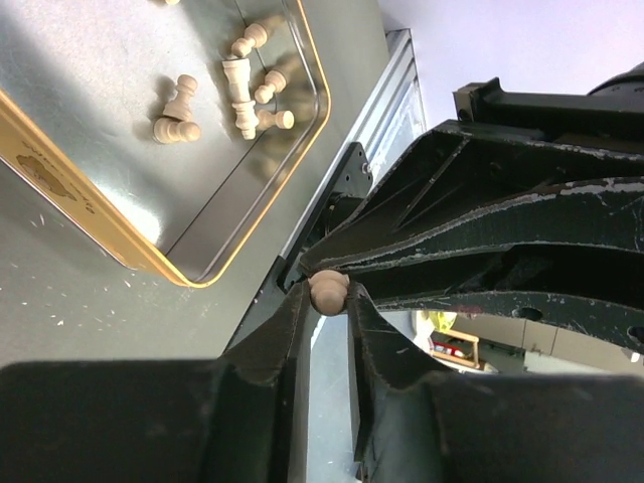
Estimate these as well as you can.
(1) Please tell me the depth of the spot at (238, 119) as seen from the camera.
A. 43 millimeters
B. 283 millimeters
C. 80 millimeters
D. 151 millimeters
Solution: B
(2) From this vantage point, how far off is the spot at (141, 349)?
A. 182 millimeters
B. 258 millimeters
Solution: B
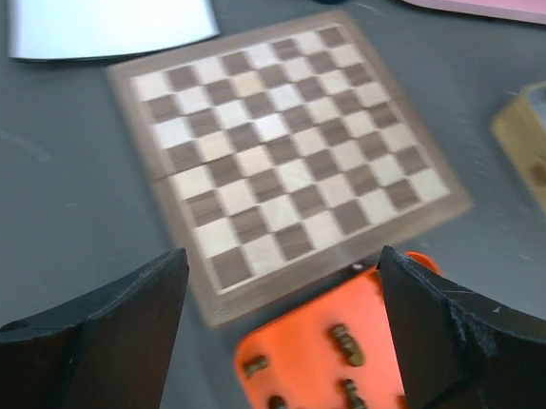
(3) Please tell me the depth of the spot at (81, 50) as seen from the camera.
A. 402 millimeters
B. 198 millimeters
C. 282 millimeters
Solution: A
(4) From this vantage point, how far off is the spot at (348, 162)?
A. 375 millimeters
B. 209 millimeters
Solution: A
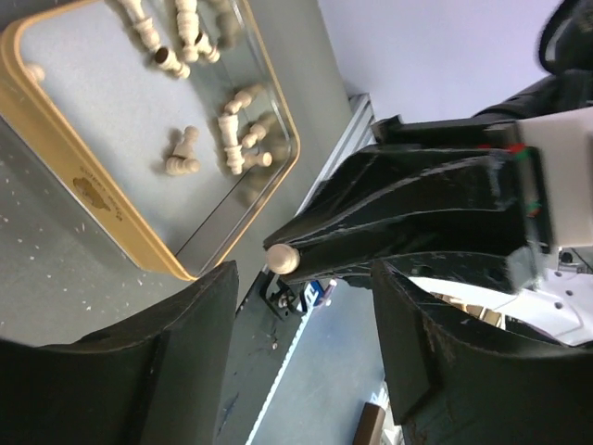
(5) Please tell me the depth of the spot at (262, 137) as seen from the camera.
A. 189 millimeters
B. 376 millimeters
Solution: B
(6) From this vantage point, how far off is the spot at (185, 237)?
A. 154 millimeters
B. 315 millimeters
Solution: B
